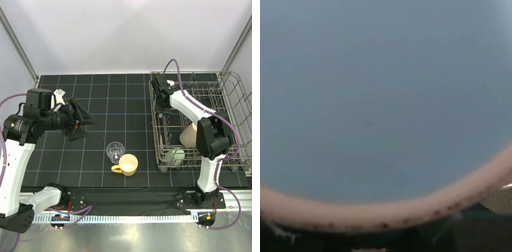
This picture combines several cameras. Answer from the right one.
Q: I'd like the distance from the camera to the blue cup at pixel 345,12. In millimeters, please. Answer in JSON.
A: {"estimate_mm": 65}
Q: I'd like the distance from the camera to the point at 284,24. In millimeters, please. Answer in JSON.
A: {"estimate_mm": 63}
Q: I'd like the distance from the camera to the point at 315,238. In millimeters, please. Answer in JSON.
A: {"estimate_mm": 69}
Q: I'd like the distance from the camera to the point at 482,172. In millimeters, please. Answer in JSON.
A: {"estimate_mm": 71}
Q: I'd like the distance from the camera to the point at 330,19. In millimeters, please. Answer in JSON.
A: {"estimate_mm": 65}
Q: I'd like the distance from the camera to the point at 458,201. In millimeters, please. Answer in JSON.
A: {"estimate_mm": 72}
